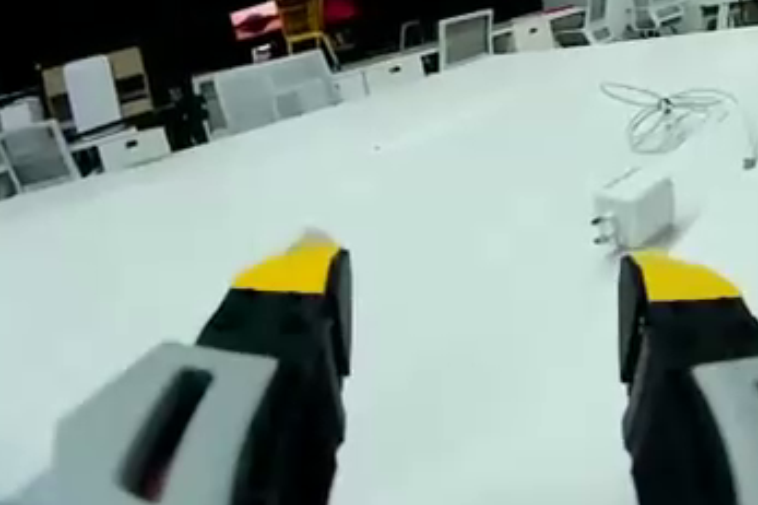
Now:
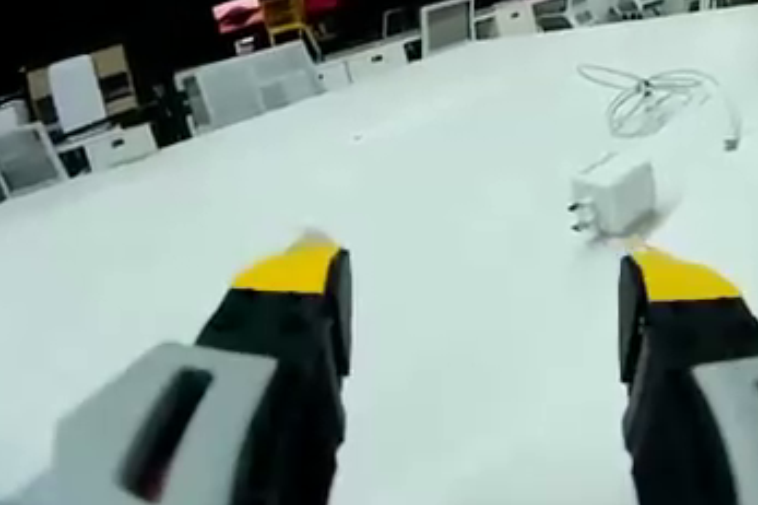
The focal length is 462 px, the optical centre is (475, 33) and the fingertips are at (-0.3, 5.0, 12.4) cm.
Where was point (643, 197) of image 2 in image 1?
[662, 212]
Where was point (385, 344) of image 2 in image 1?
[398, 348]
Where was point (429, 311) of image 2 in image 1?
[443, 318]
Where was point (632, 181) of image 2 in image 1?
[653, 196]
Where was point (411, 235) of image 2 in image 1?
[427, 243]
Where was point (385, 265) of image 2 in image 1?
[400, 272]
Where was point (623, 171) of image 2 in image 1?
[645, 186]
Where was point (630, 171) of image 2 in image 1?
[651, 186]
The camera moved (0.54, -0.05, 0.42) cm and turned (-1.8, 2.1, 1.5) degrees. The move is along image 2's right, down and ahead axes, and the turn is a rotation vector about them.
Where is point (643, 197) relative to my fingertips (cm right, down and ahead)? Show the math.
In image 1: (662, 212)
Lens distortion: too large to triangulate
Depth by eye ~ 24.7 cm
Right of the camera ~ 9.9 cm
Down from the camera ~ 9.7 cm
Offset = (right, down, depth) - fingertips = (9.9, 9.7, 24.7) - (-0.3, 5.0, 12.4) = (10.2, 4.7, 12.3) cm
Between the fingers? no
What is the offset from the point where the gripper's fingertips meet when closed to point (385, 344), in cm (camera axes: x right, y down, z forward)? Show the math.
In image 1: (398, 348)
Lens distortion: too large to triangulate
Depth by eye ~ 18.8 cm
Right of the camera ~ -4.5 cm
Down from the camera ~ 15.4 cm
Offset = (right, down, depth) - fingertips = (-4.5, 15.4, 18.8) - (-0.3, 5.0, 12.4) = (-4.2, 10.4, 6.4) cm
Between the fingers? no
